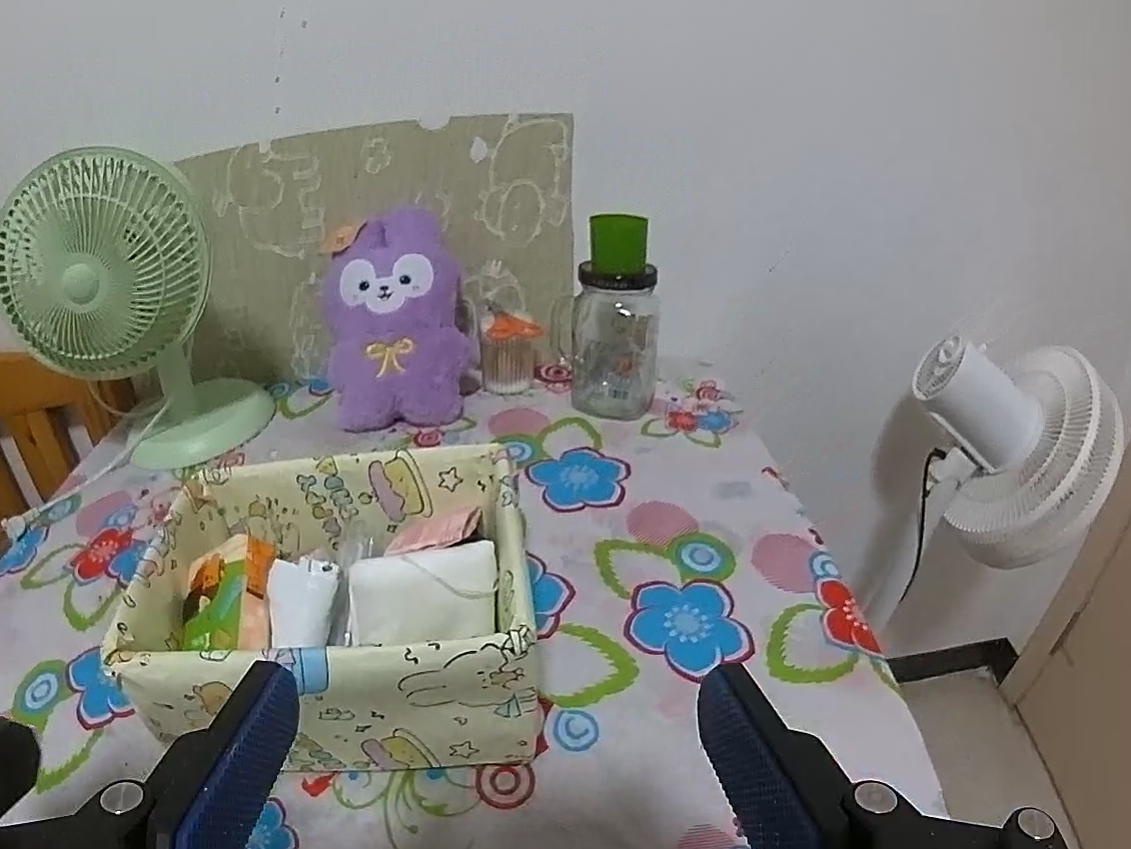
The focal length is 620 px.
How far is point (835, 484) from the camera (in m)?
0.778
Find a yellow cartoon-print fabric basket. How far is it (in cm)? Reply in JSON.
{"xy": [459, 700], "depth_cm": 25.1}
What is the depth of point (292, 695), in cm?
11.1
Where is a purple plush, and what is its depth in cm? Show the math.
Position in the image: (387, 298)
Edge pixels: (333, 334), (455, 309)
Span in the image = sqrt((455 - 333)^2 + (334 - 309)^2) = 125 px
Actual span: about 11.8 cm
Distance = focal length * actual span / span in the image = 620 * 11.8 / 125 = 58.5 cm
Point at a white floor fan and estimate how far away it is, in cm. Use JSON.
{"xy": [1027, 475], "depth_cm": 49.2}
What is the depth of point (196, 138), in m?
0.522
